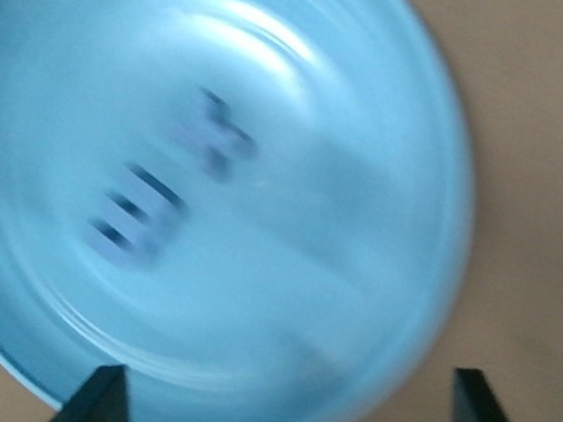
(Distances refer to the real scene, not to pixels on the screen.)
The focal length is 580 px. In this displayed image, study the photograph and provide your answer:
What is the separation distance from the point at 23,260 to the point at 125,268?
41mm

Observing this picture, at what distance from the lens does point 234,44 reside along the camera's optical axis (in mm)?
202

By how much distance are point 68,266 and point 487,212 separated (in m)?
0.163

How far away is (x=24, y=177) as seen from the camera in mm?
233

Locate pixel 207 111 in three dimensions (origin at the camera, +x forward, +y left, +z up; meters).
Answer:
(0.208, 0.026, 0.035)

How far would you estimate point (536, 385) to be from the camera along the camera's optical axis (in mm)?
209

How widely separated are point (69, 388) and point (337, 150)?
137 mm

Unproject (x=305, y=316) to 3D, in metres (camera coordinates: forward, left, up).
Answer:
(0.216, -0.009, -0.038)

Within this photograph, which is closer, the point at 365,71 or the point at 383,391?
the point at 365,71

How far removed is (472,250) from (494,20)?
0.259ft

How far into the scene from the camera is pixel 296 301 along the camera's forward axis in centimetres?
21.7

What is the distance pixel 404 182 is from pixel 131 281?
114 mm

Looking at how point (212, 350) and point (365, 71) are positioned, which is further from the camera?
point (212, 350)

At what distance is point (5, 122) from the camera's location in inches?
8.88

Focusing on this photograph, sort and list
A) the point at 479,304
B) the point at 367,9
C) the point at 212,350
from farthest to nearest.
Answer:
the point at 212,350
the point at 479,304
the point at 367,9

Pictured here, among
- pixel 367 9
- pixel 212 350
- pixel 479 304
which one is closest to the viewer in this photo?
pixel 367 9

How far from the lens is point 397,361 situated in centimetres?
19.9

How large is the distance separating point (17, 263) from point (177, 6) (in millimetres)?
119

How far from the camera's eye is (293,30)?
19.3cm

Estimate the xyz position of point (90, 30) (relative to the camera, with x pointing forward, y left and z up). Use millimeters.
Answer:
(211, 68, 65)

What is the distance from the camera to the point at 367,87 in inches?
7.45

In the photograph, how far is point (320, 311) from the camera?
0.214 m
